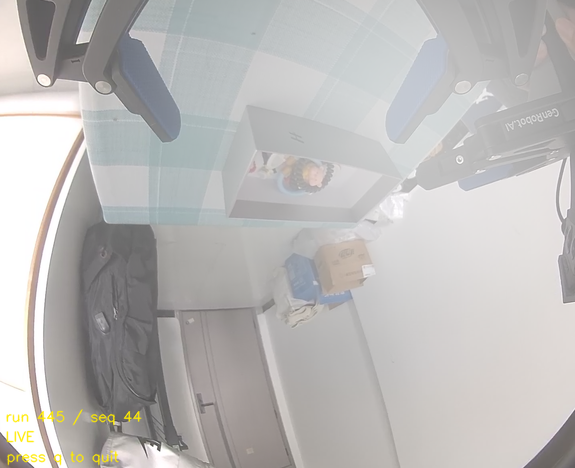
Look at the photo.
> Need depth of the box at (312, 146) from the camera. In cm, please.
20 centimeters
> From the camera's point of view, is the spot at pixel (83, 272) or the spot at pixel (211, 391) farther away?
the spot at pixel (211, 391)
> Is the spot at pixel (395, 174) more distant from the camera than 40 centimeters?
no
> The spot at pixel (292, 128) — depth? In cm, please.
21 centimeters
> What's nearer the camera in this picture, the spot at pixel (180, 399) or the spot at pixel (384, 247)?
the spot at pixel (384, 247)
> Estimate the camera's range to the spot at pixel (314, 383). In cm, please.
176 centimeters
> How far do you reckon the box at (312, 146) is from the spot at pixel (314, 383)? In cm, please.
205 centimeters
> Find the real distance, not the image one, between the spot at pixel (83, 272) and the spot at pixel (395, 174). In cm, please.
55 centimeters
